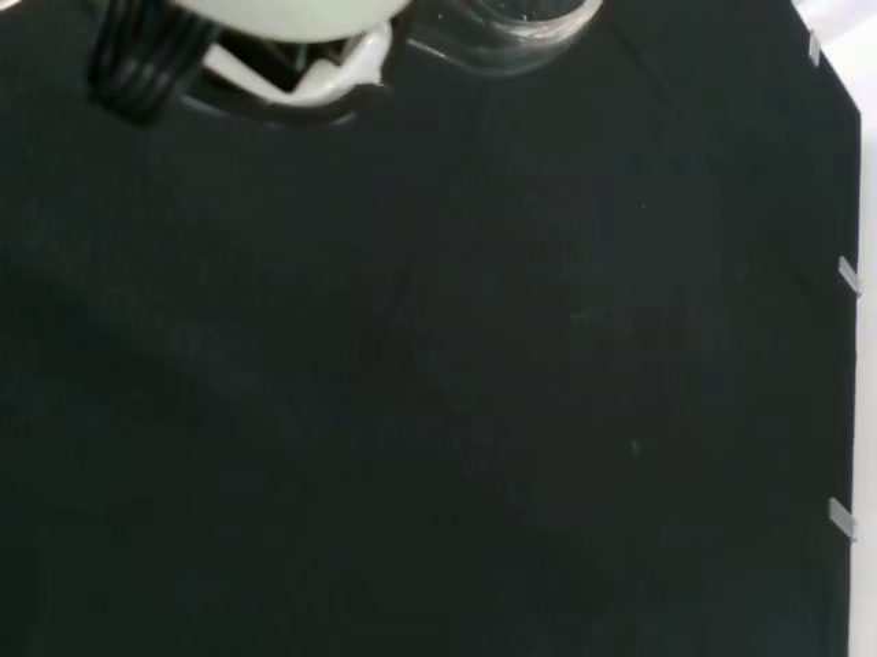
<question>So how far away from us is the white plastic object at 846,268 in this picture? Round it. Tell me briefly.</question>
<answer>Maybe 85 cm.</answer>
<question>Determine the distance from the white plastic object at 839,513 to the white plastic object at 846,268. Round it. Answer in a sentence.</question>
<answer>The distance is about 27 cm.</answer>
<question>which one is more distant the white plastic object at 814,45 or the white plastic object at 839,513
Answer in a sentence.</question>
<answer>My answer is the white plastic object at 814,45.</answer>
